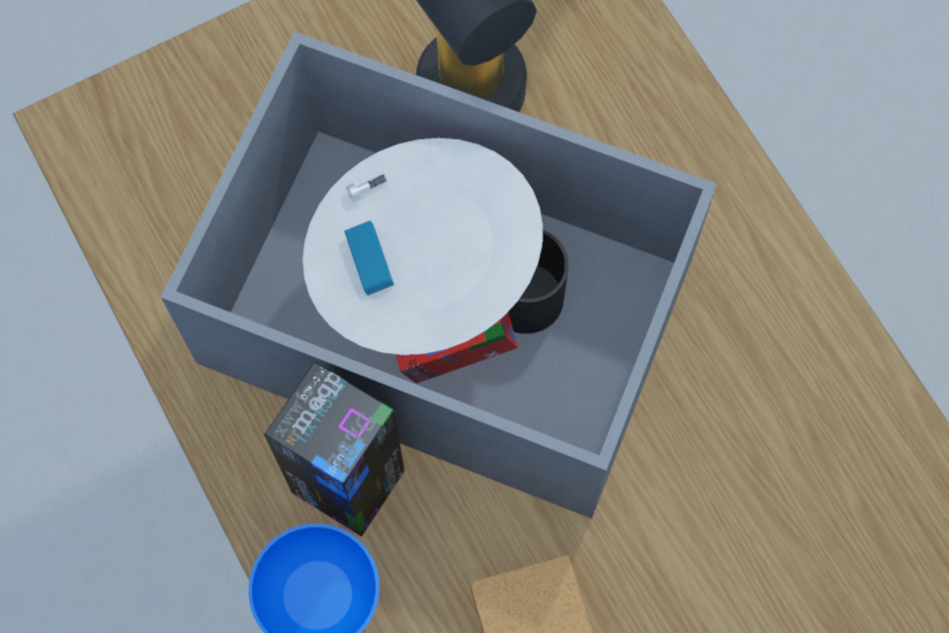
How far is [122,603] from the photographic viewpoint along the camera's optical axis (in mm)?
2221

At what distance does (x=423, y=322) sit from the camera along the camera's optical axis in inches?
51.34

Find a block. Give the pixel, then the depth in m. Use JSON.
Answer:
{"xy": [369, 257], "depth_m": 1.329}

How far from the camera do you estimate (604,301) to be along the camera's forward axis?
4.778 ft

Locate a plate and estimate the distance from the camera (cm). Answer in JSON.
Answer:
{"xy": [430, 244], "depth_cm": 134.2}

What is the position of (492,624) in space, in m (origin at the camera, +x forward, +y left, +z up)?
(1.329, -0.015, -0.256)

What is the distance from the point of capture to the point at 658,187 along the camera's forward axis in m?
1.340

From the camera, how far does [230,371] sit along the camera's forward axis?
4.650ft

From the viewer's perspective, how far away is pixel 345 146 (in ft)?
4.954

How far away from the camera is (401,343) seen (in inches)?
50.92

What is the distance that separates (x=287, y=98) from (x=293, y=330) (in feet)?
0.694

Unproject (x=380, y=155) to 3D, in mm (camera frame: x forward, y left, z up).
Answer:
(1379, 81, 138)

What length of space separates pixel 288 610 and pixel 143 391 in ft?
3.364

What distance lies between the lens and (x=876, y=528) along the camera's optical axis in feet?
4.552

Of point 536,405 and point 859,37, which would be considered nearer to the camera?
point 536,405

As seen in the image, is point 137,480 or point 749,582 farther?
point 137,480

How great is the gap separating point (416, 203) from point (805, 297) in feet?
1.221

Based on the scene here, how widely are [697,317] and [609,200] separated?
5.64 inches

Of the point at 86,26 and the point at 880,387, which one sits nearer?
the point at 880,387
